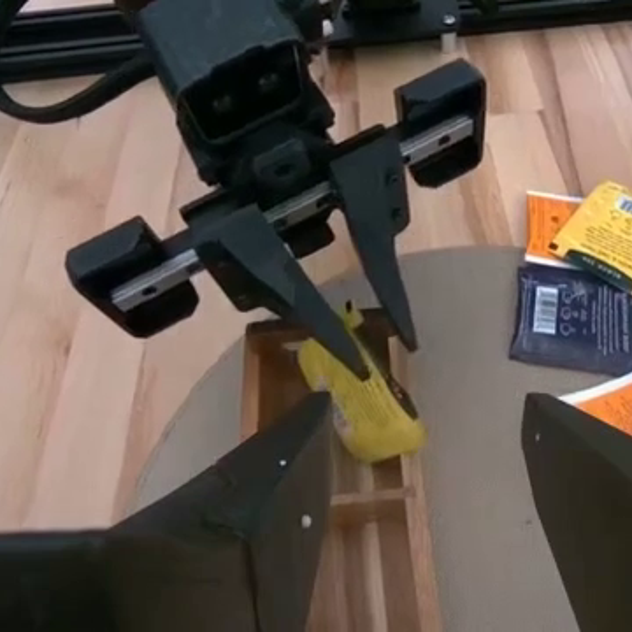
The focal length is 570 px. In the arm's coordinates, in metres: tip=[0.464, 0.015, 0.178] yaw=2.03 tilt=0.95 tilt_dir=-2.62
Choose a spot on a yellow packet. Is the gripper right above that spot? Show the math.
Yellow packet: at (359, 395)
Where the gripper would land: (435, 559)
Offset right in the picture: about -0.030 m
Offset up in the picture: about 0.063 m
Picture right, in the arm's axes = (cos(yaw), sin(yaw)) = (cos(2.03), sin(2.03)) = (-0.443, 0.896)
Picture up, in the arm's axes = (-sin(yaw), cos(yaw)) = (-0.896, -0.443)
Move = offset right * picture right + offset up * picture up = -0.030 * (-0.443, 0.896) + 0.063 * (-0.896, -0.443) = (-0.043, -0.055) m
Target = tip + move = (0.464, 0.015) + (-0.043, -0.055) = (0.421, -0.040) m
Distance to move = sqrt((-0.043)^2 + (-0.055)^2) = 0.070 m
Lined up (within 0.02 m)? 0.070 >= 0.02, so no
